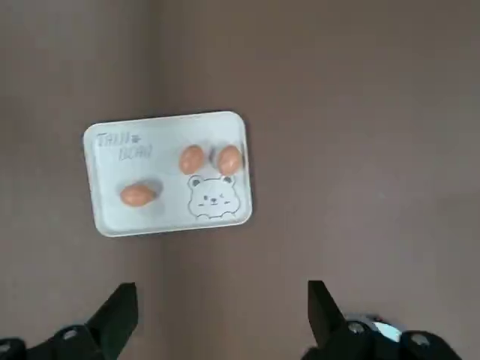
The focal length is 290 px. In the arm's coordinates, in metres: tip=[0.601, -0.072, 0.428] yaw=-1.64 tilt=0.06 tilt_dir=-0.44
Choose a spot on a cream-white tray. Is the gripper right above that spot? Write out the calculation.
Cream-white tray: at (161, 217)
Where the gripper would land: (233, 195)
Gap right in the image ≈ -0.143 m
Gap up in the image ≈ -0.043 m
Image right, in the arm's axes = (cos(yaw), sin(yaw)) = (cos(-1.64), sin(-1.64)) = (-0.069, -0.998)
Image up, in the arm's axes = (-sin(yaw), cos(yaw)) = (0.998, -0.069)
Move = gap right × image right + gap up × image up = -0.143 × (-0.069, -0.998) + (-0.043) × (0.998, -0.069) = (-0.033, 0.146) m
Goal = tip + move = (0.601, -0.072) + (-0.033, 0.146) = (0.568, 0.074) m
Length of the move = √((-0.033)² + 0.146²) = 0.150 m
Lined up (within 0.02 m)? 0.150 ≥ 0.02, so no
